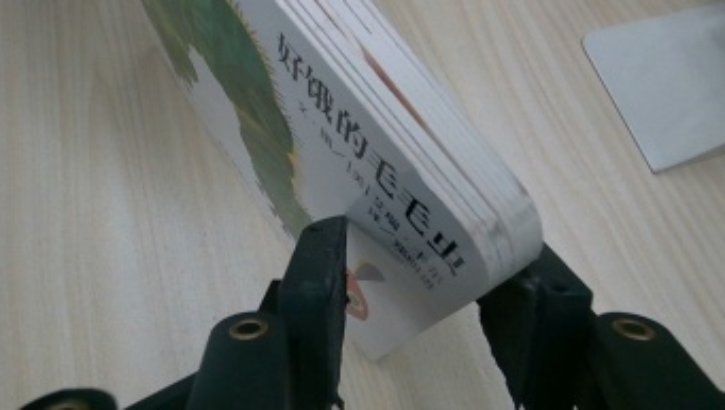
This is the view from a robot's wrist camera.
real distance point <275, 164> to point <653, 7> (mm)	234
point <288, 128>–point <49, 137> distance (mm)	144
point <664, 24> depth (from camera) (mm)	249
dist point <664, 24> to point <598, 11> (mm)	37
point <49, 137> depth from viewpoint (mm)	202
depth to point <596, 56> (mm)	238
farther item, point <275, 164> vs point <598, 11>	point <598, 11>
